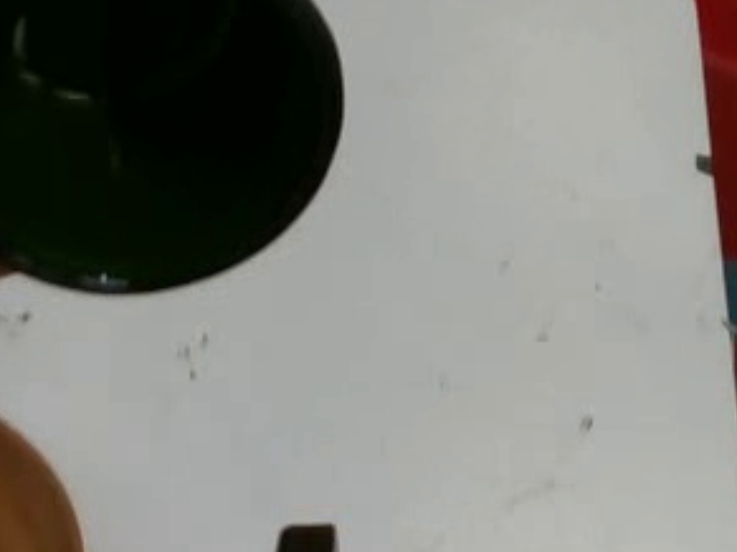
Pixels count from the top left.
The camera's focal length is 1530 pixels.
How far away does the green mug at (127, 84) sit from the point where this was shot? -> About 40.6 cm.
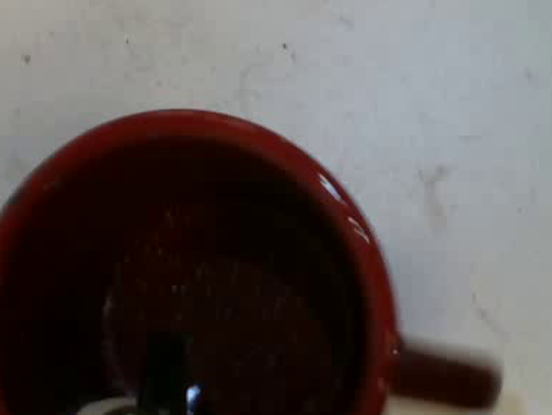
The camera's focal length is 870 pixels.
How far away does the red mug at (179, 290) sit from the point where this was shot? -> About 26.5 cm.
